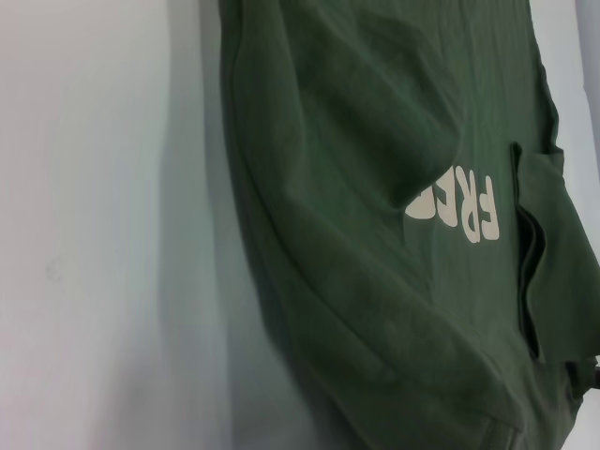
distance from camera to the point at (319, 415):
8.4 inches
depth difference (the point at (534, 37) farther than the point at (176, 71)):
15.7 inches
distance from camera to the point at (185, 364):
6.5 inches
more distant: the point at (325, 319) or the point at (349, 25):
the point at (349, 25)
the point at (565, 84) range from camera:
27.7 inches
